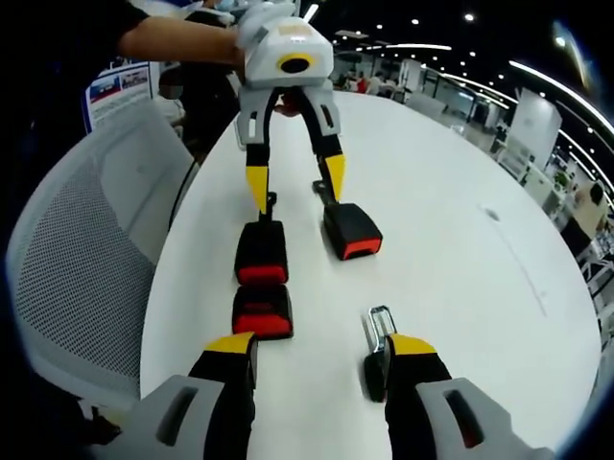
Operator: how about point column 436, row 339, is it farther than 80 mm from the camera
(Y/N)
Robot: Y
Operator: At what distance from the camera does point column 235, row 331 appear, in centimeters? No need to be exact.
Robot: 15 cm
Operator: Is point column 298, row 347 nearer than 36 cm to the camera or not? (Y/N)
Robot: Y
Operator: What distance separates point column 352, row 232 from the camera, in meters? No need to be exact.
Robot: 0.21 m
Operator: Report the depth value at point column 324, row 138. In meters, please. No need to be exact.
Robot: 0.18 m
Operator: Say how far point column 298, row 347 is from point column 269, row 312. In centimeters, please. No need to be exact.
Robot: 4 cm
